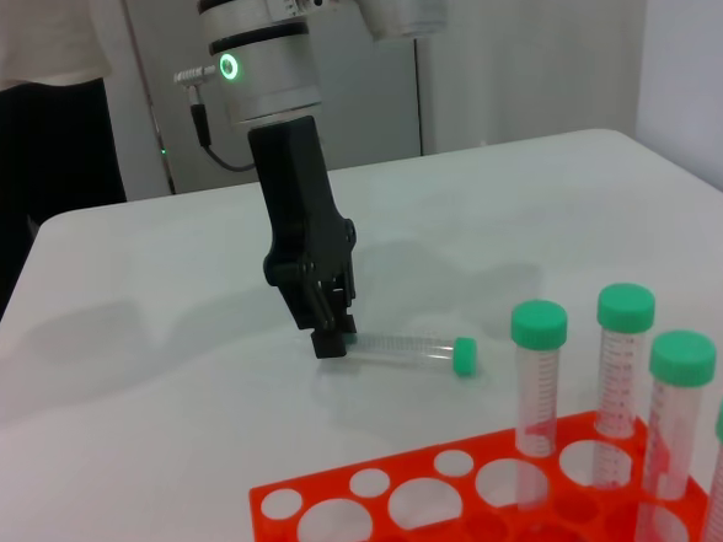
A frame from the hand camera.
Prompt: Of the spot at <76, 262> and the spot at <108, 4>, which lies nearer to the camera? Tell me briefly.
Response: The spot at <76, 262>, it seems.

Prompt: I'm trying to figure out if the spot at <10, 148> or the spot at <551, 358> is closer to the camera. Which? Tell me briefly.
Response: Going with the spot at <551, 358>.

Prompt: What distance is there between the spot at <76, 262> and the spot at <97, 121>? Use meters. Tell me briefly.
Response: About 0.86 m.

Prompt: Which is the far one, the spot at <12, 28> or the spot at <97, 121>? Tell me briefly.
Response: The more distant is the spot at <97, 121>.

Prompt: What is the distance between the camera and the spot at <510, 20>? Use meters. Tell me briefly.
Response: It's about 1.28 m away.

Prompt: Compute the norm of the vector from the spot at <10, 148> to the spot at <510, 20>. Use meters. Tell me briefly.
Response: roughly 0.89 m

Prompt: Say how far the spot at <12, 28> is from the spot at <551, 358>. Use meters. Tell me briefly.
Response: Approximately 1.17 m.

